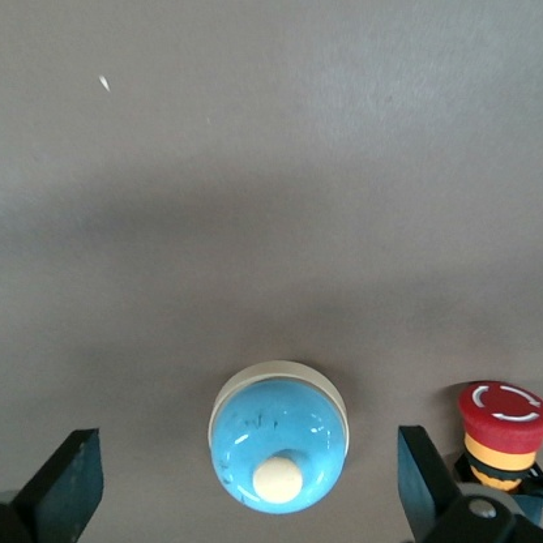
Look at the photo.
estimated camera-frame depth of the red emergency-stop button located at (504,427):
20.3cm
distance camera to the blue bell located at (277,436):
20.3cm
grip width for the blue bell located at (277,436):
6.1cm
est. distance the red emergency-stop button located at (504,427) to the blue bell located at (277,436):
9.2cm
